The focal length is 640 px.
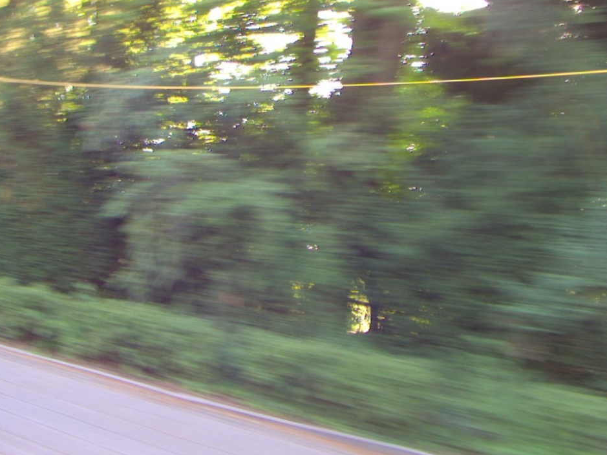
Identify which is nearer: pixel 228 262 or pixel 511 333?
pixel 511 333

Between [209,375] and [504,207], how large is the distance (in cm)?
325

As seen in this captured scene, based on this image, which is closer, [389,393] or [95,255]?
[389,393]

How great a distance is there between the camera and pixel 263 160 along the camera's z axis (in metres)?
8.27

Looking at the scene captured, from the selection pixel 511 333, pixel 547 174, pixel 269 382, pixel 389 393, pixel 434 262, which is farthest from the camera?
pixel 434 262

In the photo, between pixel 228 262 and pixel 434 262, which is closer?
pixel 228 262

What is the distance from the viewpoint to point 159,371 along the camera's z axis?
22.1ft

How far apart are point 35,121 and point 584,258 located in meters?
7.03

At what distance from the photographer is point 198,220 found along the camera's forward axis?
749cm

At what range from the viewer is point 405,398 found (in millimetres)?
5166

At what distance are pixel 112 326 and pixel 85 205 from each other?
2548mm

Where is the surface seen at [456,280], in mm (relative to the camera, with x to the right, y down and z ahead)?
(1561, 542, 6788)

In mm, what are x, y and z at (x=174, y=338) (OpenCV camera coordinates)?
(-1288, 1061, 6172)

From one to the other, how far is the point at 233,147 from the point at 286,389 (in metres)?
3.43

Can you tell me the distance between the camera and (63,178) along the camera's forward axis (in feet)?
28.5

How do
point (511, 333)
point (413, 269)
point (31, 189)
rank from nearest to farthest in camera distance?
point (511, 333), point (413, 269), point (31, 189)

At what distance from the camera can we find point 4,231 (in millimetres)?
8985

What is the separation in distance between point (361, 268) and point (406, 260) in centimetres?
116

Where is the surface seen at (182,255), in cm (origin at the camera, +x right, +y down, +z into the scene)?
(-146, 33, 758)

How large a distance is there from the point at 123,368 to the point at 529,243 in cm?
436

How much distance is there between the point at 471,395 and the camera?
19.6ft

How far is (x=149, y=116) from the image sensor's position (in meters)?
7.96

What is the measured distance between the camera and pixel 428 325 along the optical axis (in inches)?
268
